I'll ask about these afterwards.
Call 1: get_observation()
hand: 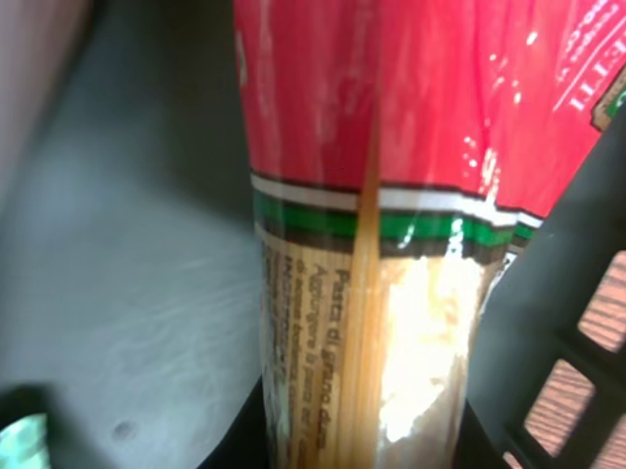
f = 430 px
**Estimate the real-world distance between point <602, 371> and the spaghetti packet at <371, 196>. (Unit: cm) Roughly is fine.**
10 centimetres.

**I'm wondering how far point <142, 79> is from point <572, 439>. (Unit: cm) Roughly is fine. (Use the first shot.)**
15 centimetres.

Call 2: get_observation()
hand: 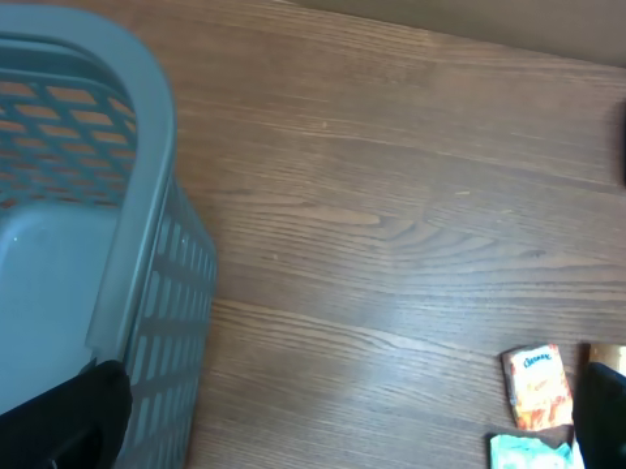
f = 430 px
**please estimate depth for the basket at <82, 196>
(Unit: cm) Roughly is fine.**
44 centimetres.

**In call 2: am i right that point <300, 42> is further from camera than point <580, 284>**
Yes.

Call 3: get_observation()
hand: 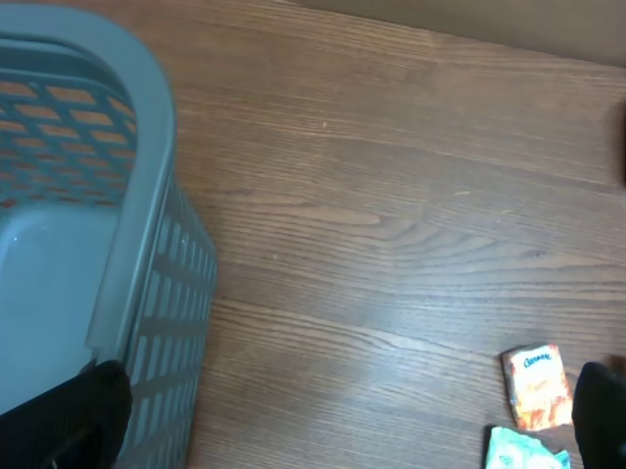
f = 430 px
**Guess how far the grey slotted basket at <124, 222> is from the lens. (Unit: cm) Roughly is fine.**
18 centimetres.

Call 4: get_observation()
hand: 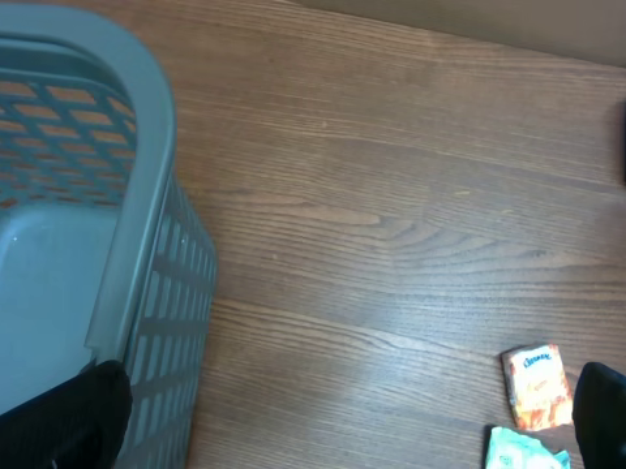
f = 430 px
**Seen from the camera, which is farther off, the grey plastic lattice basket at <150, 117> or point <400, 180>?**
Point <400, 180>.

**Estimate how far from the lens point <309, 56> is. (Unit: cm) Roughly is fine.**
53 centimetres.

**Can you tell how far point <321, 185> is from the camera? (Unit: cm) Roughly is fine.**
48 centimetres.

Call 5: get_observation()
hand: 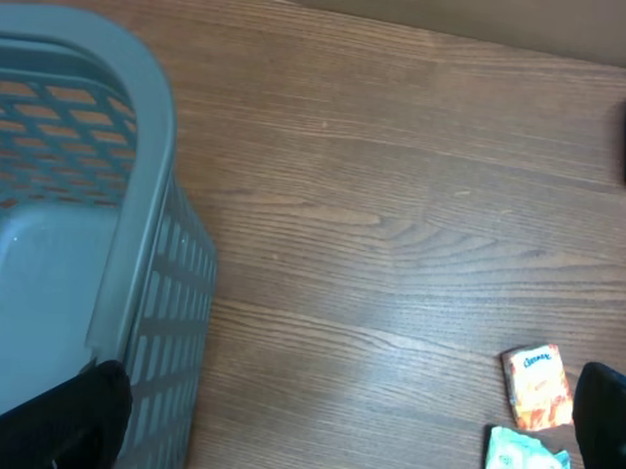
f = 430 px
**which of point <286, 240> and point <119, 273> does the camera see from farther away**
Point <286, 240>.

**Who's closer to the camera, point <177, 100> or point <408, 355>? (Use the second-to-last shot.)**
Point <408, 355>.

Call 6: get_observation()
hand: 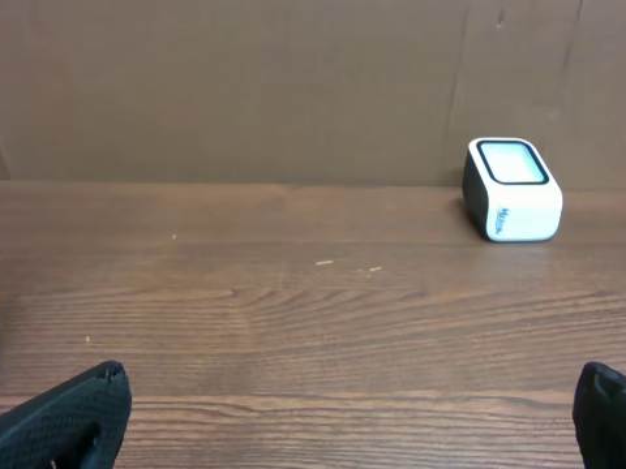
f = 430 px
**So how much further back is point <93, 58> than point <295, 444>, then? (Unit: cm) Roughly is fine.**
31 centimetres.

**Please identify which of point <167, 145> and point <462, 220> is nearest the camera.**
Point <462, 220>.

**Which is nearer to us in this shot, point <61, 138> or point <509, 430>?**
Point <509, 430>.

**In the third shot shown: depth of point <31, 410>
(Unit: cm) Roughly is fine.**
7 centimetres.

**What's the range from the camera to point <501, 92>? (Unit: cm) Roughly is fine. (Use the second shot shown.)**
50 centimetres.

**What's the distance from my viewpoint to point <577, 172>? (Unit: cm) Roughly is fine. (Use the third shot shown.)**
47 centimetres.

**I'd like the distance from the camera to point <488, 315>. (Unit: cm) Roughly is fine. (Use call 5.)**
44 centimetres.

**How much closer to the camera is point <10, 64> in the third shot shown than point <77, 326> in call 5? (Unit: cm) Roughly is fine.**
22 centimetres.

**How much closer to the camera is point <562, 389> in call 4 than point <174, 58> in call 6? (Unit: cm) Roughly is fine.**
18 centimetres.

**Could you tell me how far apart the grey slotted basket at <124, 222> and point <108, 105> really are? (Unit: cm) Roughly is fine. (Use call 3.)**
11 centimetres.

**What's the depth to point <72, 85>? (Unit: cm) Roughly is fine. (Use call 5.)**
24 centimetres.

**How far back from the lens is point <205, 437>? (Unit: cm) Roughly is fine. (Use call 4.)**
43 centimetres.

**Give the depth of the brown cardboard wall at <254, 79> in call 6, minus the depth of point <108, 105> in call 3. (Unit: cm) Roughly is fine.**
32 centimetres.

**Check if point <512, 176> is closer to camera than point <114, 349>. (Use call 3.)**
No.

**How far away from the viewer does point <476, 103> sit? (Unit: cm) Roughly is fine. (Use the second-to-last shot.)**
50 centimetres.

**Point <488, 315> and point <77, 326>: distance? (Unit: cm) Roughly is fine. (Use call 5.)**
43 centimetres.

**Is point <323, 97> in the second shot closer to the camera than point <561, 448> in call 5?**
No.

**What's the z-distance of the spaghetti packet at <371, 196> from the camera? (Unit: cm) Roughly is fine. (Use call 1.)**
5 centimetres.

